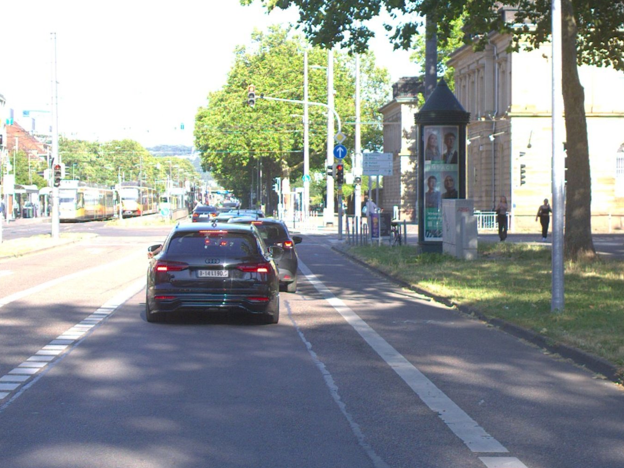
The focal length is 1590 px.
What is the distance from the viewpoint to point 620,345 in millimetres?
17449

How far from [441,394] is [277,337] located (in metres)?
6.22

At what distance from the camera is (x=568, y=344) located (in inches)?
717

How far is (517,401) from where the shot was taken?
44.8ft

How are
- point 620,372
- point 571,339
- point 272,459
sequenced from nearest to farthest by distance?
point 272,459, point 620,372, point 571,339

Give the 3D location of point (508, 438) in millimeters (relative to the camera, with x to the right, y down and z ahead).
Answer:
(1418, 1465, 11506)

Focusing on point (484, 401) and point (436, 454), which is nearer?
point (436, 454)

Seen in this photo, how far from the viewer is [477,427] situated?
39.4 ft

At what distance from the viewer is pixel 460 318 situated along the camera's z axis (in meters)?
24.4

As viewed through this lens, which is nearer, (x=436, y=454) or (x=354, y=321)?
(x=436, y=454)

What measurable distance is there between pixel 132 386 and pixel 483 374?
144 inches

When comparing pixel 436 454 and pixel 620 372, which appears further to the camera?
pixel 620 372

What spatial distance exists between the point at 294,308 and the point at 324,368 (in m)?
9.92

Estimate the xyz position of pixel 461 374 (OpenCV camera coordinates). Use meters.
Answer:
(1.50, 1.40, 15.93)

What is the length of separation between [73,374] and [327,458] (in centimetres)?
543

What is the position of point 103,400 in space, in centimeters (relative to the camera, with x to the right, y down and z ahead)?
(-173, 138, 1322)

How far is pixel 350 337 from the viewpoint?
798 inches

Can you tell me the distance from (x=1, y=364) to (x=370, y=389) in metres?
4.03

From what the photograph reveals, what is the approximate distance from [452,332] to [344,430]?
967 cm

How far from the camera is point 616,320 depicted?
66.9ft

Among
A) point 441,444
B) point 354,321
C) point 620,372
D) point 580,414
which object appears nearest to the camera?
point 441,444

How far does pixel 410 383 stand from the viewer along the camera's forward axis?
49.1 feet

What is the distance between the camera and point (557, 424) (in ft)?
40.0
